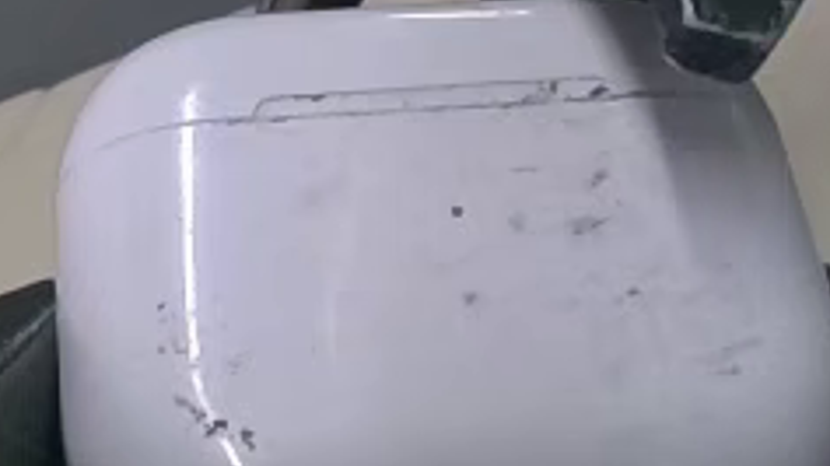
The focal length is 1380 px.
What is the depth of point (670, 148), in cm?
9.0
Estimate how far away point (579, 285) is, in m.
0.09
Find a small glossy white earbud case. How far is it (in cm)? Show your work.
Position in the image: (453, 320)
Edges: (62, 337), (828, 295)
Size in pixels = sqrt((828 - 62)^2 + (337 - 295)^2) = 767 px
Actual size ≈ 4.9 cm
Depth = focal length * actual size / size in pixels = 1380 * 4.9 / 767 = 8.8 cm
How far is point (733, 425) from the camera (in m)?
0.08
